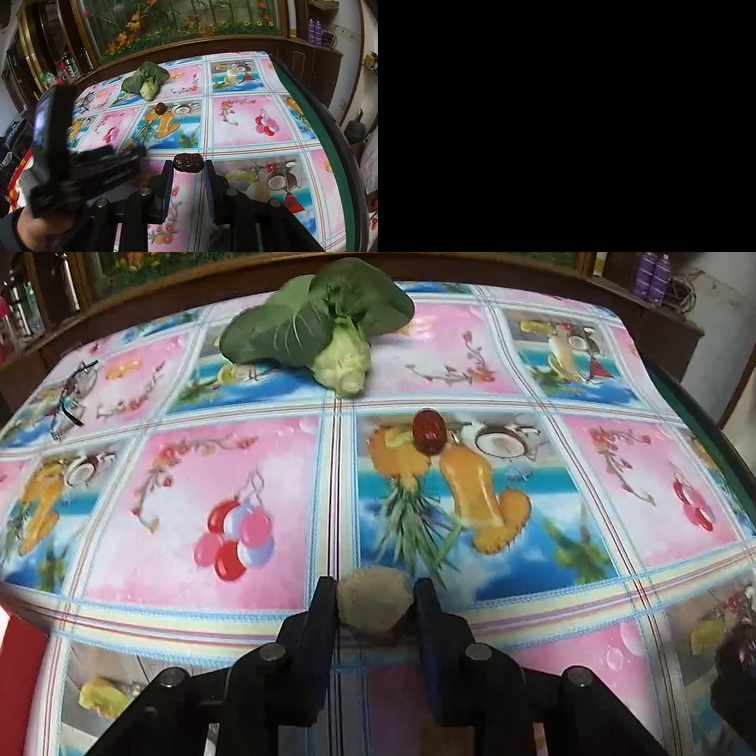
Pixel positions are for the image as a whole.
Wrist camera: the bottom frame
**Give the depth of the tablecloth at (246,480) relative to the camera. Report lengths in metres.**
0.166

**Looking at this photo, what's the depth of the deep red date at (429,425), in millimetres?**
173

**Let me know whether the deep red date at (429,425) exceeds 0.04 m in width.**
no

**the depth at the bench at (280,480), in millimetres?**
165

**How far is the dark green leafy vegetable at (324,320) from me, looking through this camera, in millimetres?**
187

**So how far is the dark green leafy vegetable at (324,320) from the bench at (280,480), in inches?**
4.1

